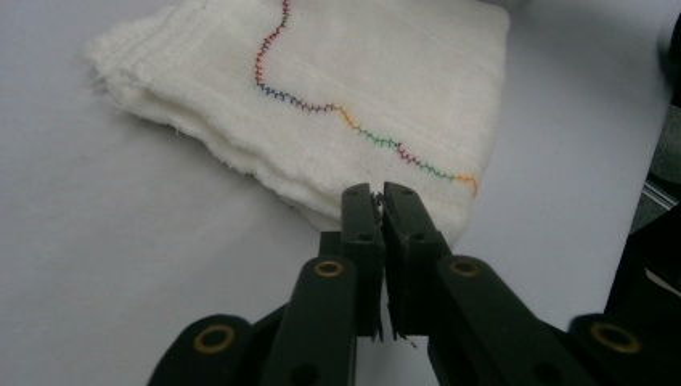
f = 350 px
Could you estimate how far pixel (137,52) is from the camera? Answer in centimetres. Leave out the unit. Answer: 13.0
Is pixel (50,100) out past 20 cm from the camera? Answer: No
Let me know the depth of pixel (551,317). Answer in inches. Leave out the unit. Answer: 4.7
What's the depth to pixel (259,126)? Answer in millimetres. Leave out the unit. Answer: 126
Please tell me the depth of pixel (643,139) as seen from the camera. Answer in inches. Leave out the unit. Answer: 6.9
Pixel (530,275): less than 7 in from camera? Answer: Yes
